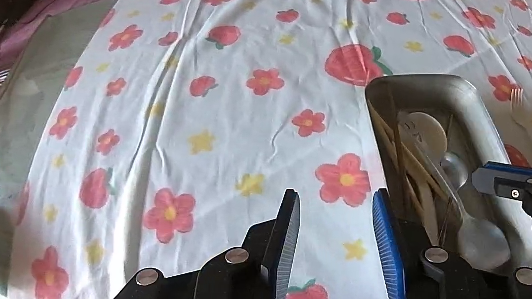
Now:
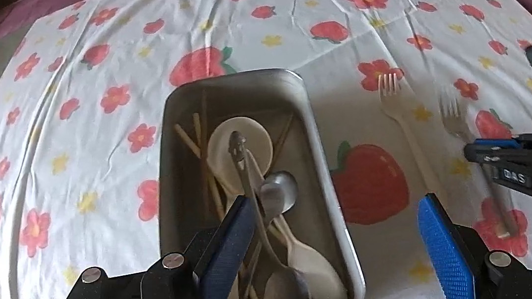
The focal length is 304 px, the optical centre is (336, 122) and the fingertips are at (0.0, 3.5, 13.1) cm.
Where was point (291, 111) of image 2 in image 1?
[449, 111]
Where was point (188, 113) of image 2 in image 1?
[379, 105]
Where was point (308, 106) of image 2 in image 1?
[481, 111]
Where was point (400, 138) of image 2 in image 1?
[527, 142]
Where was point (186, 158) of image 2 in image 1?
[381, 145]
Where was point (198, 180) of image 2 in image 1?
[391, 164]
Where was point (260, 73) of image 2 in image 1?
[436, 77]
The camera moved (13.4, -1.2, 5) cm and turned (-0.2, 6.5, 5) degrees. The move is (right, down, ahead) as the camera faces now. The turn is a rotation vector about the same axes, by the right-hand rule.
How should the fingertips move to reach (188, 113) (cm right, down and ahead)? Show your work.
Match in image 1: (379, 105)
Lens distortion: too large to triangulate
Depth by eye ≈ 24.8 cm
Right of the camera ≈ -13.2 cm
Down from the camera ≈ -0.8 cm
Offset = (right, down, depth) - fingertips = (-13.2, -0.8, 24.8) - (0.0, 3.5, 13.1) = (-13.2, -4.3, 11.7) cm
Between the fingers? no
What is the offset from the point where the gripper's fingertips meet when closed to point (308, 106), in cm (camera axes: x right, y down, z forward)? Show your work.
Match in image 1: (481, 111)
Lens distortion: too large to triangulate
Depth by eye ≈ 23.7 cm
Right of the camera = (x - centre x) · depth / focal length = (308 - 336) · 23.7 / 304 = -2.2 cm
Down from the camera = (y - centre y) · depth / focal length = (106 - 122) · 23.7 / 304 = -1.2 cm
Offset = (right, down, depth) - fingertips = (-2.2, -1.2, 23.7) - (0.0, 3.5, 13.1) = (-2.2, -4.7, 10.6) cm
Between the fingers? no
